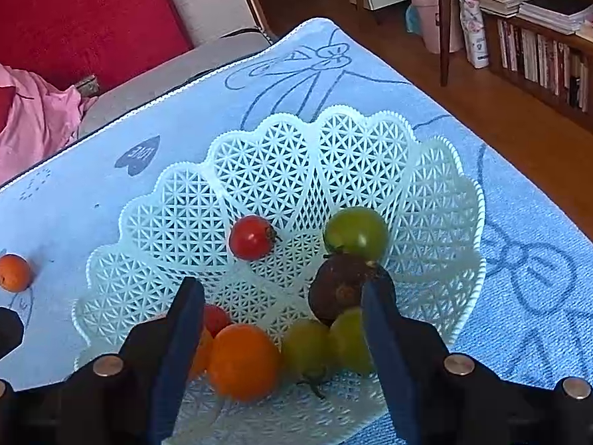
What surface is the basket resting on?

A blue patterned cloth

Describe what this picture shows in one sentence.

A robot gripper is held over a pale blue lattice basket of round red, orange, green and dark purple-brown produce on a blue cloth, with a wooden floor and a bookshelf in the background.

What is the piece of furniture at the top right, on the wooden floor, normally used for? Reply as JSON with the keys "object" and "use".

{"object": "bookshelf", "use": "storing books"}

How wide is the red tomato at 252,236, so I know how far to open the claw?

0.029 m

